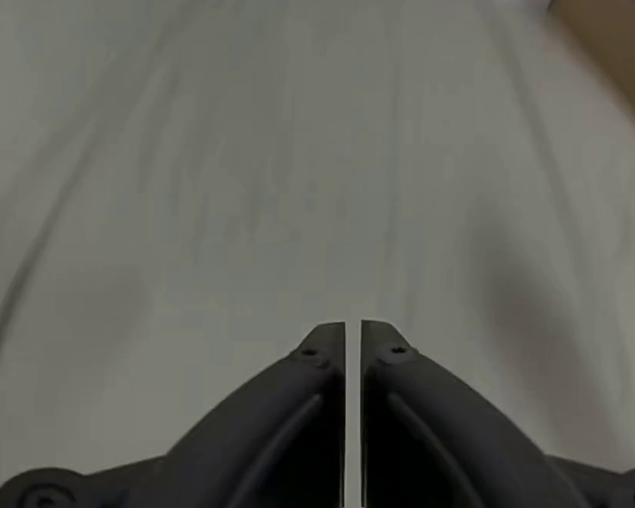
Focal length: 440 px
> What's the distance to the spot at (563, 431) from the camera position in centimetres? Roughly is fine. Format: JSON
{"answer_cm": 30}
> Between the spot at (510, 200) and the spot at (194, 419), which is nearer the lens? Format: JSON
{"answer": "spot at (194, 419)"}
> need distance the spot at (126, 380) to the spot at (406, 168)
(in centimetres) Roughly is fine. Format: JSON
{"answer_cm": 30}
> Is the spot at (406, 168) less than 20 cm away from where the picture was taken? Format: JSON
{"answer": false}
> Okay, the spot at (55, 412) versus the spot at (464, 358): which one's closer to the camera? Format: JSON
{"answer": "spot at (55, 412)"}
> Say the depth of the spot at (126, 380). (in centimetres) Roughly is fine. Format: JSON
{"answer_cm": 25}
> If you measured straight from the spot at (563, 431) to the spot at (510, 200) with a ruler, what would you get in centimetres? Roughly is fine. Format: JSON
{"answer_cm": 24}
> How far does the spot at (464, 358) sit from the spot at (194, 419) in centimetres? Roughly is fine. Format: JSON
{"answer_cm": 19}
